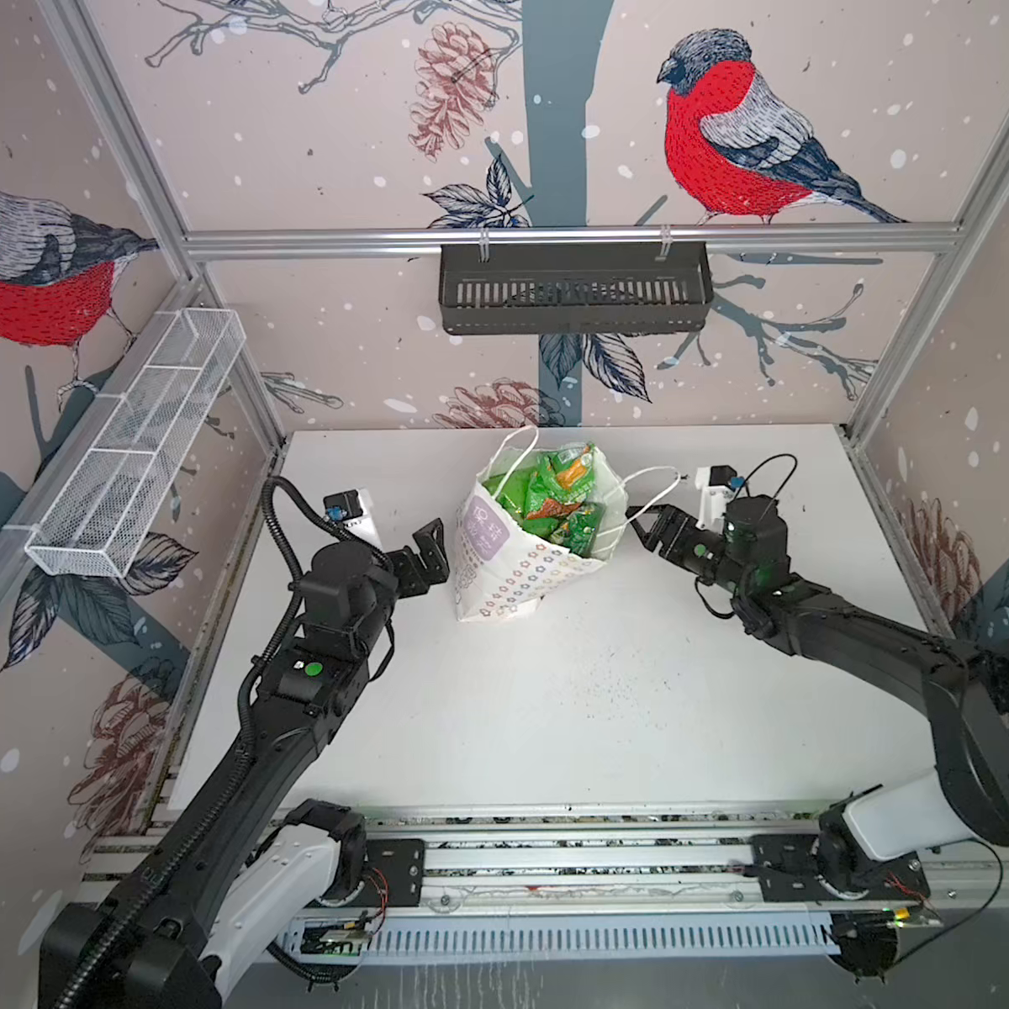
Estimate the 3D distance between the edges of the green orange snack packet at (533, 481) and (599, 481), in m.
0.108
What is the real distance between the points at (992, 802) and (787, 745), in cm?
43.2
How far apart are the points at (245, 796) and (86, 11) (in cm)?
89.9
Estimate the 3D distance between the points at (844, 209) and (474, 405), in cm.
70.9
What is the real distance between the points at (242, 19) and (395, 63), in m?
0.186
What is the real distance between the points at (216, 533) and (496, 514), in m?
0.647
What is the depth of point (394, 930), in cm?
71.3
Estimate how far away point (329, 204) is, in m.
0.917
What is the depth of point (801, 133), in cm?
85.5
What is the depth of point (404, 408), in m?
1.221
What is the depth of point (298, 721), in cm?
52.3
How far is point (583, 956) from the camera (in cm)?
69.4
